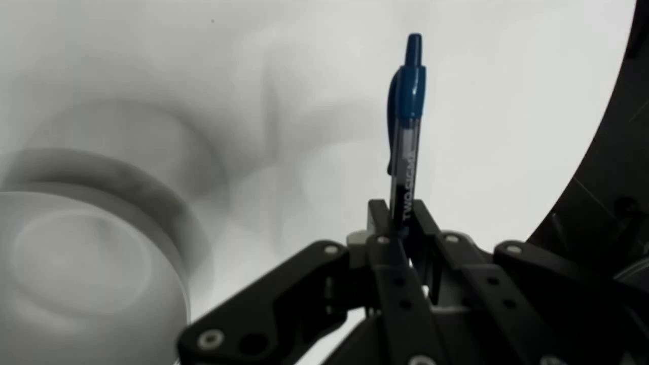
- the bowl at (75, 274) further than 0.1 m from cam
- yes
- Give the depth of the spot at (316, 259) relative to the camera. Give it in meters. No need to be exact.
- 0.11 m
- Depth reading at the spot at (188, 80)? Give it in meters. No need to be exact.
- 0.26 m
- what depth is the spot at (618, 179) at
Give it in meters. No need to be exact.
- 1.19 m
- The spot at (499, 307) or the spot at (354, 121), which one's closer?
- the spot at (499, 307)
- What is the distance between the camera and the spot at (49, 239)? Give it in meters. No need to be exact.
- 0.27 m
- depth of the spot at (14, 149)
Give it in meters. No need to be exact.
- 0.25 m
